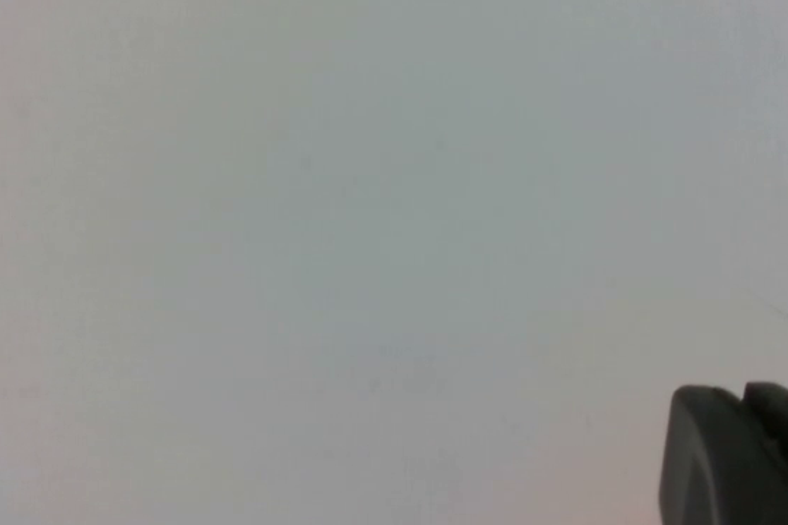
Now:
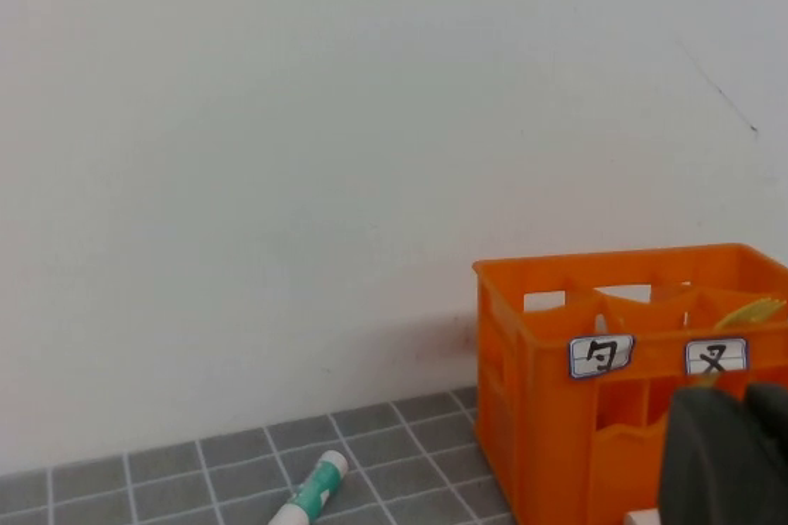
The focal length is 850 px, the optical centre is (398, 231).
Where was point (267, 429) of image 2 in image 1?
out of view
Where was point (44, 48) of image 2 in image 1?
[74, 479]
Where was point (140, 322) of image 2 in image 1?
out of view
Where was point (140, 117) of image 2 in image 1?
[184, 520]
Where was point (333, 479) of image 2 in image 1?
out of view
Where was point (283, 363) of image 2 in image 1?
out of view
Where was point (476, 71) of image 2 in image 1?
[528, 373]
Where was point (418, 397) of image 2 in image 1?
out of view
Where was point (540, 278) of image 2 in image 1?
out of view
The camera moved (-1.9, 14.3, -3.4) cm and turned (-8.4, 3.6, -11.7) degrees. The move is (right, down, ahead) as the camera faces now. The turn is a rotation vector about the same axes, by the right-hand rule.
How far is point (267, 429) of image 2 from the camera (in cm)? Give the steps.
Same point in image 1: out of view, so can't triangulate
Estimated depth: about 65.9 cm
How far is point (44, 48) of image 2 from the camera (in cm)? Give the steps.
Same point in image 1: (74, 479)
Lens distortion: small
With the camera's turn undone = (74, 479) rotated by (8.4, -3.6, 11.7) degrees = (-11, 279)
Parallax in y = 279 - 48 = 231 px
Pixels from centre = 279 - 231 = 48 px
Depth = (focal length * move down - pixels from centre * move ahead) / parallax = (850 * 14.3 - 48 * (-3.4)) / 231 = (12155 - (-163.2)) / 231 = 12318.2 / 231 = 53.3 cm
